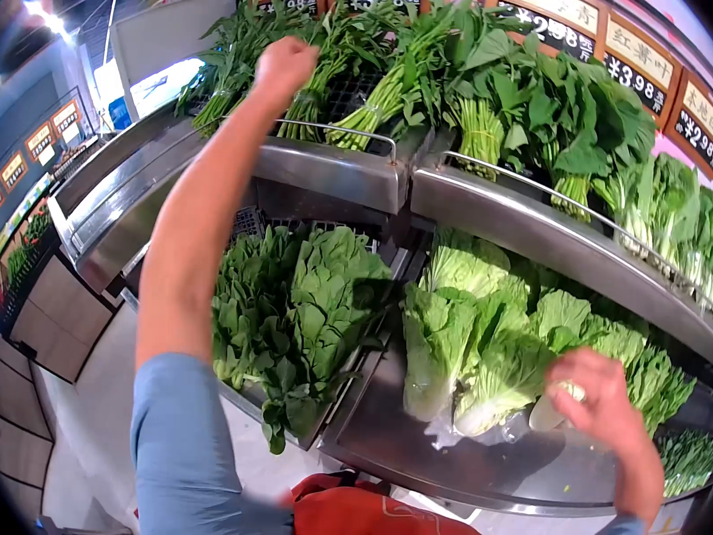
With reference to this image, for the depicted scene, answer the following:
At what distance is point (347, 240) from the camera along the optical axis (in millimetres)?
590

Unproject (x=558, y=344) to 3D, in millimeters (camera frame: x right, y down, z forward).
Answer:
(364, 139, 379)

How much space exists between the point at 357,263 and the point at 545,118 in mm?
461

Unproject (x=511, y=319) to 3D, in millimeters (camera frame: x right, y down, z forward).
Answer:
(275, 93, 425)

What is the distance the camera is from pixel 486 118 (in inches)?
12.23

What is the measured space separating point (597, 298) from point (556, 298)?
5.77 inches

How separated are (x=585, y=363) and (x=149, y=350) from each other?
378 mm

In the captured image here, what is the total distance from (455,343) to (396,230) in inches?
15.59

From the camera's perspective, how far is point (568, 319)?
15.27 inches

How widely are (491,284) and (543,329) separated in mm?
138

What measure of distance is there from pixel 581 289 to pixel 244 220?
2.648ft

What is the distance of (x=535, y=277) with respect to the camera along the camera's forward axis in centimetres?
49.8

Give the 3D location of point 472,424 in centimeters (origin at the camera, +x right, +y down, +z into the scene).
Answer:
(22.6, 30.8, 43.5)

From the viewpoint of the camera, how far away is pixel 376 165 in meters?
0.344

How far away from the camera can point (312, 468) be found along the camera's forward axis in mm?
1063

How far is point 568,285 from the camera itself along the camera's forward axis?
418 mm

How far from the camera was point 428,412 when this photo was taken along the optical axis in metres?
0.461

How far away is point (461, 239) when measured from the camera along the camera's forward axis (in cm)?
49.0
